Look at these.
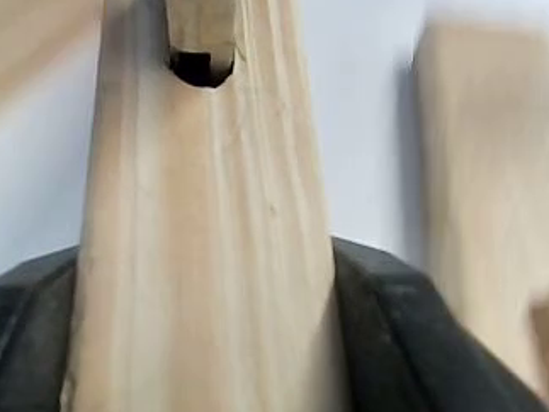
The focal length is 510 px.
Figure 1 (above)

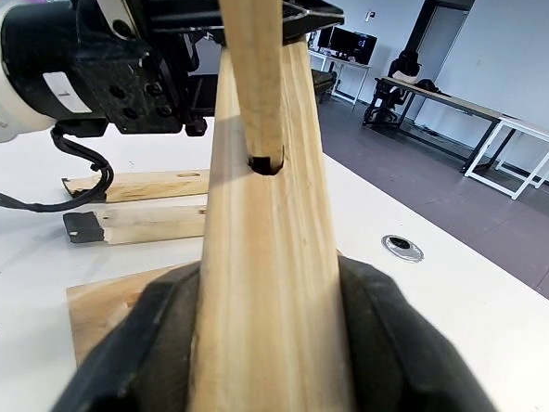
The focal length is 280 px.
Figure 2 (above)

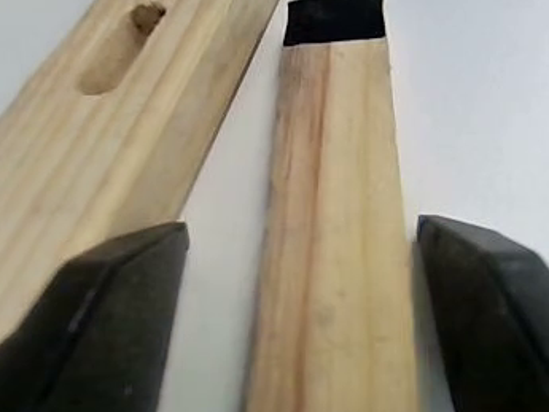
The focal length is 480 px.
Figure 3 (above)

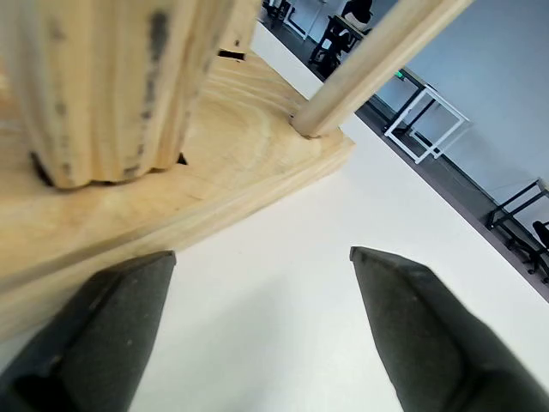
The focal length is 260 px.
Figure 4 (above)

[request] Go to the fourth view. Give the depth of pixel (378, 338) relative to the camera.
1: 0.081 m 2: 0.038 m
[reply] 1
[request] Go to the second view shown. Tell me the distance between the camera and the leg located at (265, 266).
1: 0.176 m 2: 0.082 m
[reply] 2
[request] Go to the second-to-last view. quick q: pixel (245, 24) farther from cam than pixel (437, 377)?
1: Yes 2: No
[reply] 1
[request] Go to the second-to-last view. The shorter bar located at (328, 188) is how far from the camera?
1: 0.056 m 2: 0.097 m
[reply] 2
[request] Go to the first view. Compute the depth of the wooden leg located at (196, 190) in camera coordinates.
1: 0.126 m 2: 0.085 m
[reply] 2
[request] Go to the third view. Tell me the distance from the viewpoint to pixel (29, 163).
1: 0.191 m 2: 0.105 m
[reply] 2
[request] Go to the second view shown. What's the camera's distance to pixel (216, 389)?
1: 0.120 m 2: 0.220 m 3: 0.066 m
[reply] 3
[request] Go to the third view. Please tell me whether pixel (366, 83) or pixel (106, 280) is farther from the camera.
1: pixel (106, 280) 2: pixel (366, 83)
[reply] 2
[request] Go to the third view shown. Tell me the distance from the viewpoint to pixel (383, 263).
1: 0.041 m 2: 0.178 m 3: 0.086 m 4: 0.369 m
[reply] 3
